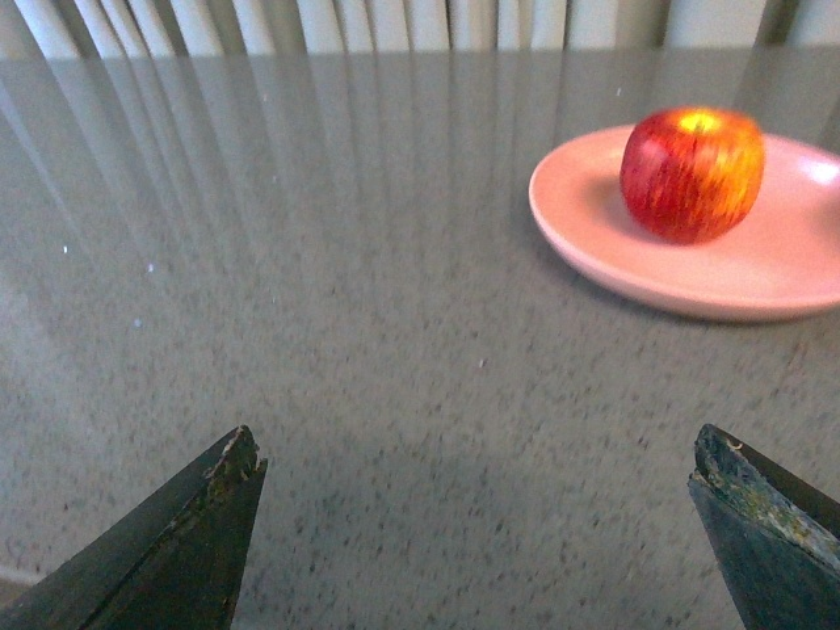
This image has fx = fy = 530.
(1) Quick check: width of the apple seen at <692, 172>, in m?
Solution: roughly 0.070 m
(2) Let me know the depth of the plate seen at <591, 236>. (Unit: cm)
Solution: Looks like 31.2 cm.
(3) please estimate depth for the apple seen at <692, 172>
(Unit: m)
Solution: 0.262 m or so.
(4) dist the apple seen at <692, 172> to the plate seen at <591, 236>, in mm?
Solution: About 66 mm, straight-line.
